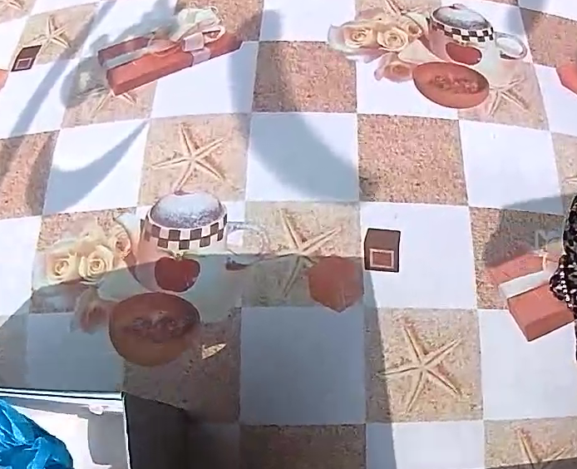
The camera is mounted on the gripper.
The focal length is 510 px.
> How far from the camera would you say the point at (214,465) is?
24.1 centimeters
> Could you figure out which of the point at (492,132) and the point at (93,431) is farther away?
The point at (492,132)
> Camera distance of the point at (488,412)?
24.6 centimeters
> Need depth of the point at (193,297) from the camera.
27.5 centimeters
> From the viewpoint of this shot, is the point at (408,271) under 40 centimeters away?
Yes
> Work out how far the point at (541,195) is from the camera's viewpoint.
29.4 centimeters
